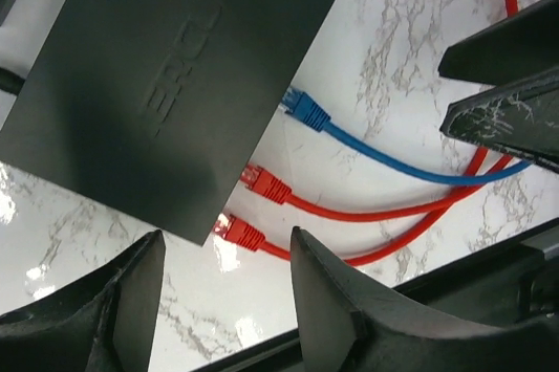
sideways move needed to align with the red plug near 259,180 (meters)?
0.017 to the right
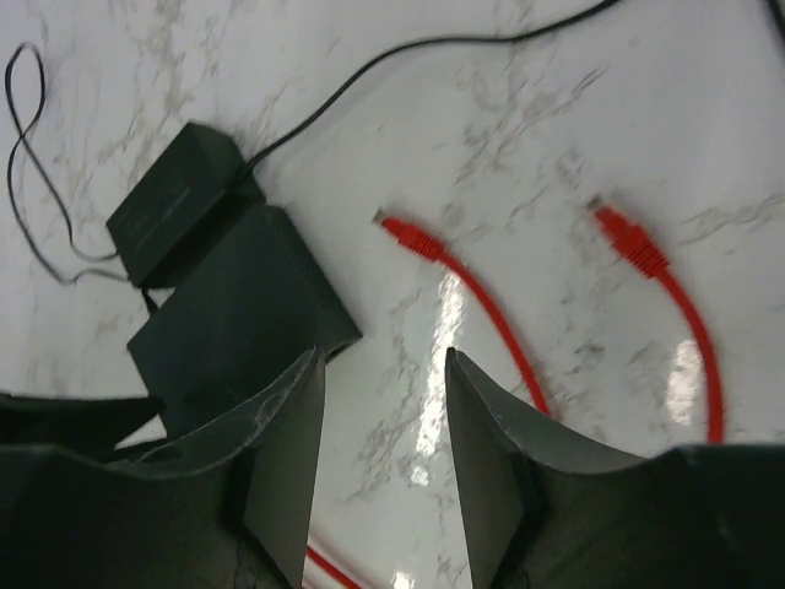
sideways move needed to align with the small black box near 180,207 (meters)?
0.127 to the left
